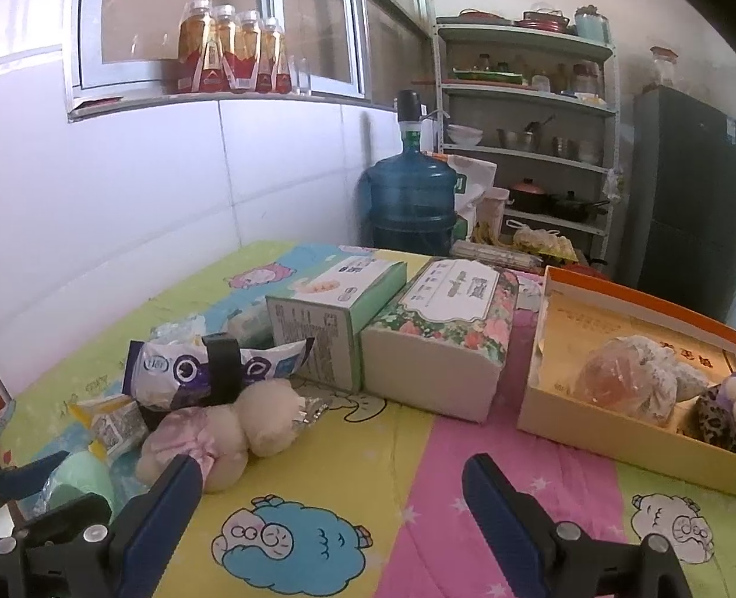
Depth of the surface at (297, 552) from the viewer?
13.4 centimeters.
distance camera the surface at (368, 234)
113.4 centimeters.
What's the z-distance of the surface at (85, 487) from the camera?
12.3 centimeters.
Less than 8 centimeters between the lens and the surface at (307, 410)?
No.
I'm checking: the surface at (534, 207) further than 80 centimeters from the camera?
Yes.
